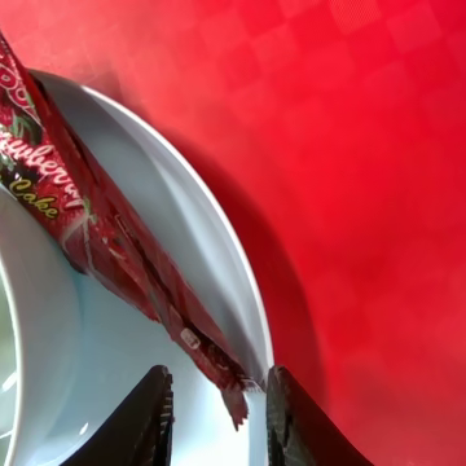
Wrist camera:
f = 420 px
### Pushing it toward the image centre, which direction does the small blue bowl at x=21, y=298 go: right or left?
Right

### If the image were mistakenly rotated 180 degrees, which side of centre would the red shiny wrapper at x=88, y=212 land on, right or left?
Right

